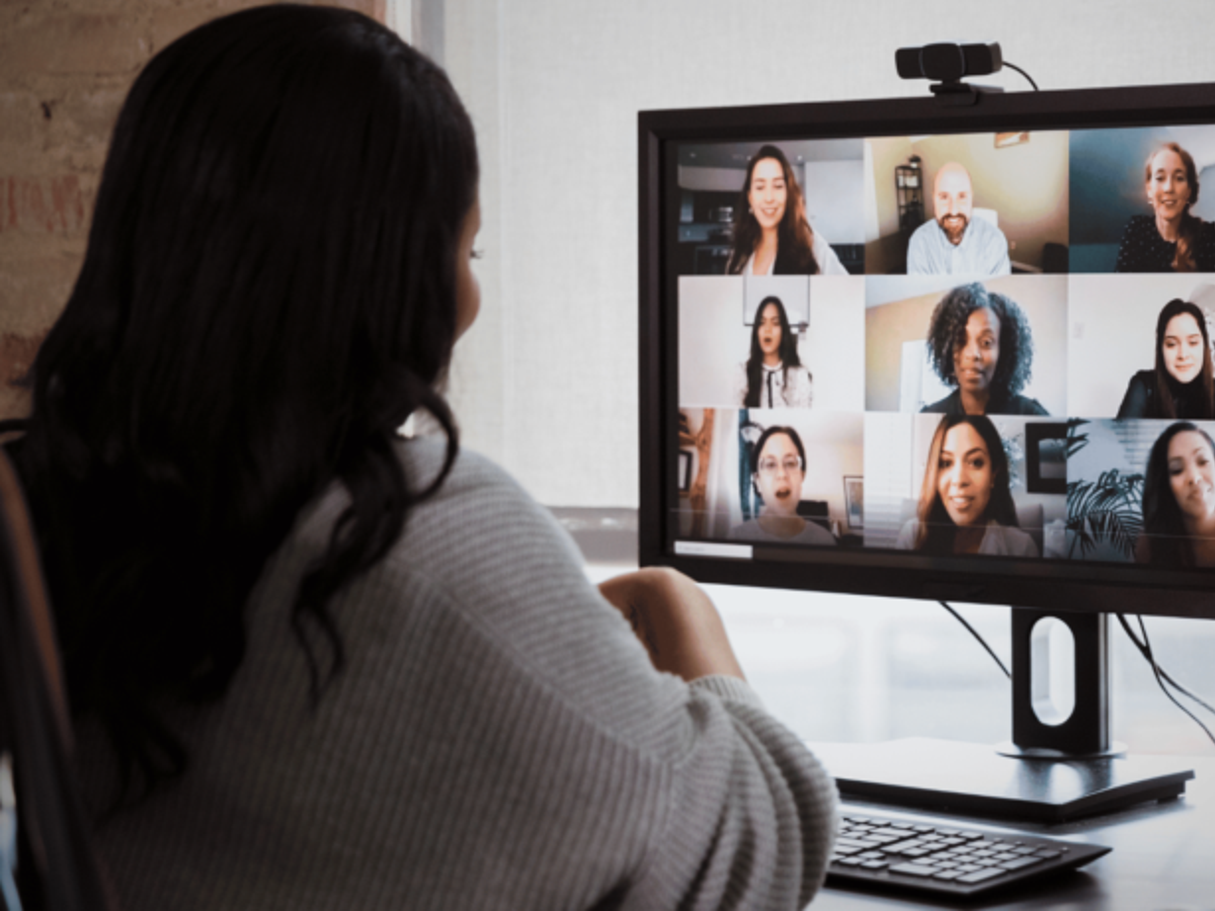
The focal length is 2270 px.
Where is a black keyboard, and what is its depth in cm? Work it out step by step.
Pixel: (945, 856)
Edge pixels: (834, 852), (1109, 852)
Apparent size = 1109 - 834 = 275 px
Physical size: about 19.9 cm
Depth = focal length * physical size / apparent size = 2270 * 19.9 / 275 = 164.3 cm
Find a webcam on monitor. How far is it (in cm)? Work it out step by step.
Pixel: (951, 68)
Edge pixels: (897, 66), (1000, 70)
Apparent size = sqrt((1000 - 897)^2 + (70 - 66)^2) = 103 px
Physical size: about 8.4 cm
Depth = focal length * physical size / apparent size = 2270 * 8.4 / 103 = 185.1 cm
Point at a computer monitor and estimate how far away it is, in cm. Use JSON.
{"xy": [1000, 350], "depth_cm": 185.6}
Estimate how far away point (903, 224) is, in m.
1.882
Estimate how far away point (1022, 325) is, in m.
1.849
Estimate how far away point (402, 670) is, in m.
1.308
